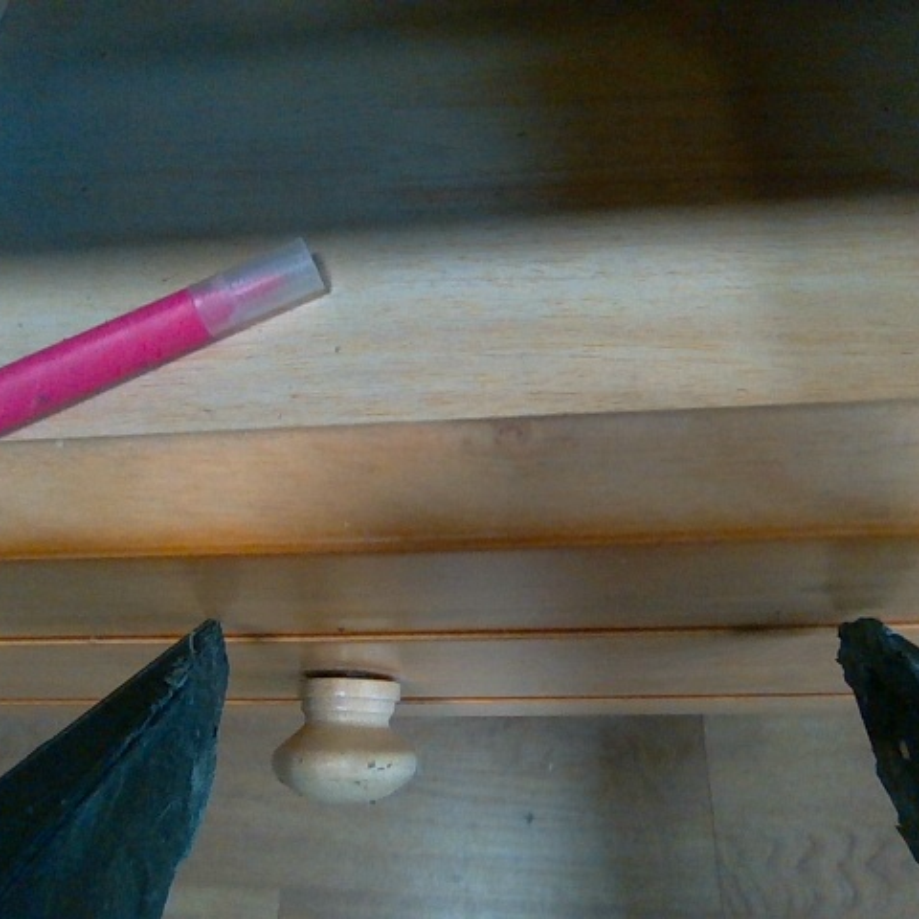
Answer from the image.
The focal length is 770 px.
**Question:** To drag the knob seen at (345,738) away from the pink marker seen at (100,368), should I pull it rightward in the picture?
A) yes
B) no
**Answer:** A) yes

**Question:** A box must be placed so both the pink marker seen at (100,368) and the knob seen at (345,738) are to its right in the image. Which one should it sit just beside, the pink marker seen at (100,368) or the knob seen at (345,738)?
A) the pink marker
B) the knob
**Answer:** A) the pink marker

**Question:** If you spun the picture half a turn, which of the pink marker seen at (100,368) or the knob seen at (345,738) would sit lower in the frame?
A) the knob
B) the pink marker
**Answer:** B) the pink marker

